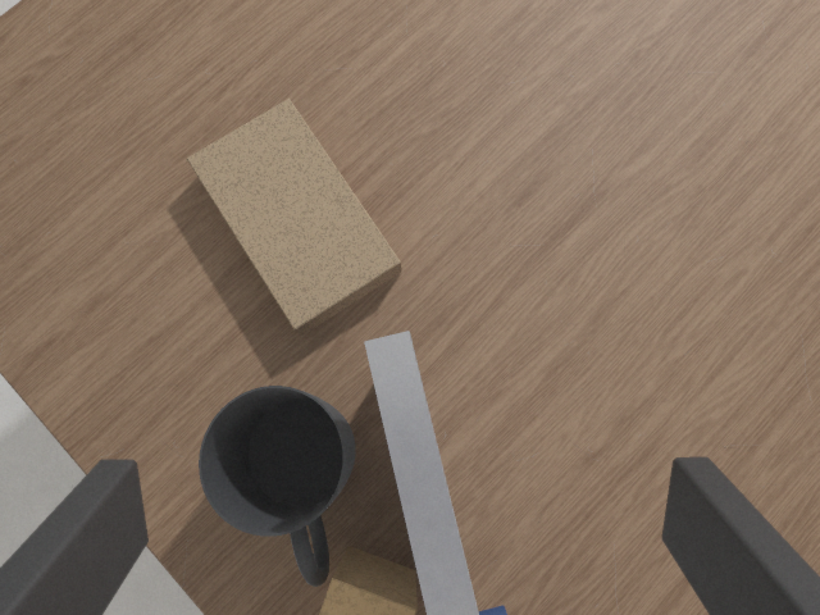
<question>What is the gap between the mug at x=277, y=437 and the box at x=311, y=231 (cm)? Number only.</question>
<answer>4.4</answer>
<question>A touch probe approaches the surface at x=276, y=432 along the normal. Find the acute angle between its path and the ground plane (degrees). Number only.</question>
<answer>90</answer>
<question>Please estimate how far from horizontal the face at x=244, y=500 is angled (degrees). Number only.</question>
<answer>88</answer>
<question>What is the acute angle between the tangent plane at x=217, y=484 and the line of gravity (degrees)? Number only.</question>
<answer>1</answer>
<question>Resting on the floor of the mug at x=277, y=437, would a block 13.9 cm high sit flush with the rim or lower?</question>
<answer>Nope.</answer>
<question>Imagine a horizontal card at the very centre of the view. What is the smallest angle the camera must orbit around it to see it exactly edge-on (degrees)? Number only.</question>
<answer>79</answer>
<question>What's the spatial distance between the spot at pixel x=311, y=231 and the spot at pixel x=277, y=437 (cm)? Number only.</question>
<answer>15.0</answer>
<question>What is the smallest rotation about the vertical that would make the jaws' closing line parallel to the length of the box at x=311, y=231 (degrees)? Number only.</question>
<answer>57</answer>
